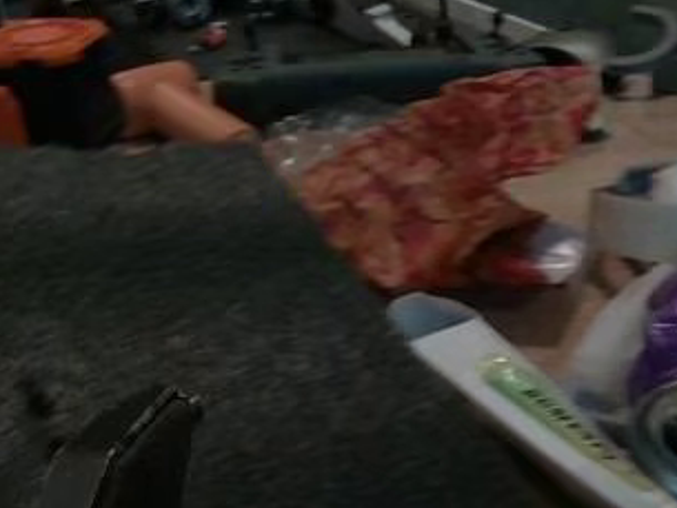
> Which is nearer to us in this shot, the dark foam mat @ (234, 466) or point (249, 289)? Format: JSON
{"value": "dark foam mat @ (234, 466)"}
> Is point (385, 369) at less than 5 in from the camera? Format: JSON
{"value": false}
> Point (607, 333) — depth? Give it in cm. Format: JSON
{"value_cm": 30.2}
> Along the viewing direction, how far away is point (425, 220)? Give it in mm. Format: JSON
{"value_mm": 367}
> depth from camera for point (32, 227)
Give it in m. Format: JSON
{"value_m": 0.240}
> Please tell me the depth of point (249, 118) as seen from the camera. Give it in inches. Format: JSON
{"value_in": 21.1}
